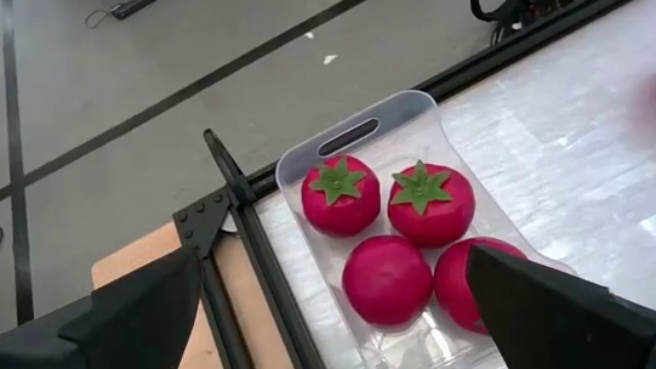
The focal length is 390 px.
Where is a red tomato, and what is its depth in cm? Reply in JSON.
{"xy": [340, 186], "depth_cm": 30.7}
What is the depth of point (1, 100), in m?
2.046
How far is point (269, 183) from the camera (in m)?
0.390
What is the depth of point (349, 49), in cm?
154.3
